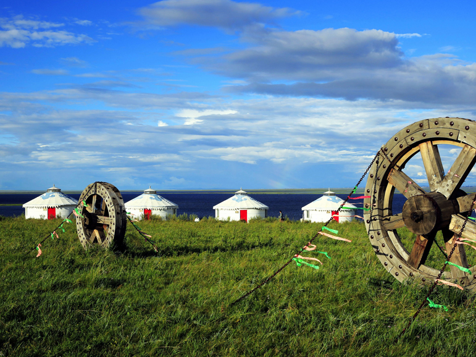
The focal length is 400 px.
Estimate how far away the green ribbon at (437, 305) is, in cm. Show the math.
Opposite edges: (426, 299), (448, 309)
Physical size ≈ 30.4 cm
Size in pixels = √((448 − 426)² + (309 − 299)²) = 24 px
Depth = focal length × physical size / size in pixels = 400 × 30.4 / 24 = 506.7 cm
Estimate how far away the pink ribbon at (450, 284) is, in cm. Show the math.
Opposite edges: (436, 279), (463, 288)
Physical size ≈ 38.9 cm
Size in pixels = √((463 − 436)² + (288 − 279)²) = 28 px
Depth = focal length × physical size / size in pixels = 400 × 38.9 / 28 = 555.7 cm
